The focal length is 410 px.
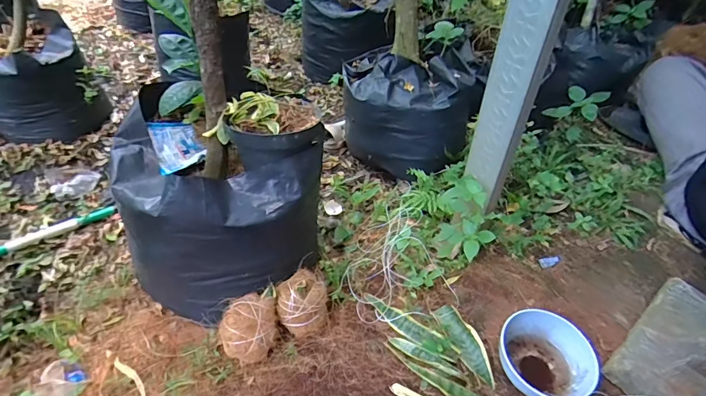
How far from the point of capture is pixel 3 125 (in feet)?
3.440

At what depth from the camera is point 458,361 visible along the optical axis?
2.298 ft

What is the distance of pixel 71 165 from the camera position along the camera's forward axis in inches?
41.27

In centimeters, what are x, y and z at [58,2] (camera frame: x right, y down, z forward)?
(-127.4, -84.9, 176.6)

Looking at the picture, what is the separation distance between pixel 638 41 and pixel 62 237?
2.008 meters

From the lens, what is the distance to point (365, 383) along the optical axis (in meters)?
0.661

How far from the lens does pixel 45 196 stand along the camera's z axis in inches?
37.44

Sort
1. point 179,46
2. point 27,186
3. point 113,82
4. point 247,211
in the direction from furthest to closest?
point 113,82 → point 27,186 → point 179,46 → point 247,211

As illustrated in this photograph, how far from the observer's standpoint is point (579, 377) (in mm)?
665

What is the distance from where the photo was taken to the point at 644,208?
3.418 ft

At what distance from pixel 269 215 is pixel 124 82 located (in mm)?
1062

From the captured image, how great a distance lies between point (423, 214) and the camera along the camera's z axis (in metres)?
0.922

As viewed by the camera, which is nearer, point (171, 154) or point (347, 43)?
point (171, 154)

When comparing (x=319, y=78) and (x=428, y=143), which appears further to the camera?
(x=319, y=78)

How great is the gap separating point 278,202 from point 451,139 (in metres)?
0.543

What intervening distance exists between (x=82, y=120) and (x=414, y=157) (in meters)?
0.887

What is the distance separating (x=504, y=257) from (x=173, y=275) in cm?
66.7

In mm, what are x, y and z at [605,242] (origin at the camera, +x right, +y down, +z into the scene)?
(599, 106, 967)

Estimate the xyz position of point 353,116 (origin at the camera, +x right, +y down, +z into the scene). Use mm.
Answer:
(2, -202, 1012)

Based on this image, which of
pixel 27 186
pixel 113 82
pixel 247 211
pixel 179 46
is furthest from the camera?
pixel 113 82

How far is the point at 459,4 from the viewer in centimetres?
143.0

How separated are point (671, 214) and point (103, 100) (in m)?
1.566

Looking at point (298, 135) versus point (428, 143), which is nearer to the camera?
point (298, 135)
